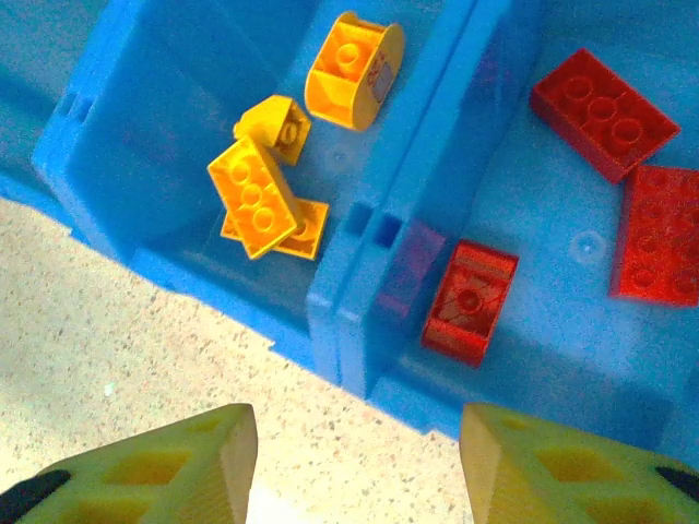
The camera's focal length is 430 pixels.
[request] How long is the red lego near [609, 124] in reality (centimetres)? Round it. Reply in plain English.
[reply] The physical length of the red lego near [609, 124] comes to roughly 6 centimeters.
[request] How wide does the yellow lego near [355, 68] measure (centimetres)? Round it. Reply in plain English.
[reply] The breadth of the yellow lego near [355, 68] is about 5 centimeters.
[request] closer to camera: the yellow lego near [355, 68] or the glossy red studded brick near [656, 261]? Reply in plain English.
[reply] Out of the yellow lego near [355, 68] and the glossy red studded brick near [656, 261], closest to the camera is the glossy red studded brick.
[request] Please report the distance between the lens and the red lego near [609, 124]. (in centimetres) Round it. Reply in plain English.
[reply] The red lego near [609, 124] appears at a camera distance of 21 centimeters.
